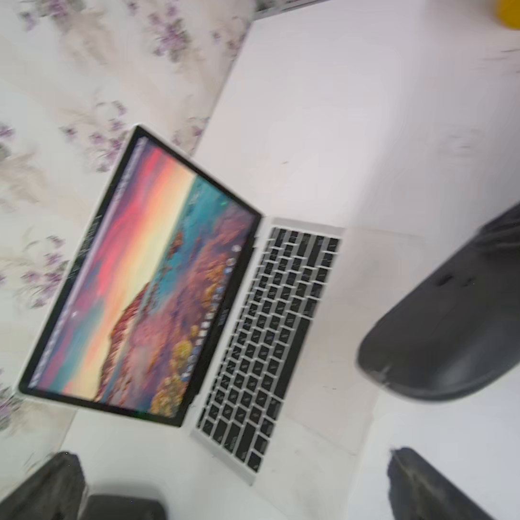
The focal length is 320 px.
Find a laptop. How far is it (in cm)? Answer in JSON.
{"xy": [207, 323], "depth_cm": 43.2}
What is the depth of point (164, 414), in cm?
41.5
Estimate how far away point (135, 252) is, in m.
0.364
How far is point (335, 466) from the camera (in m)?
0.328
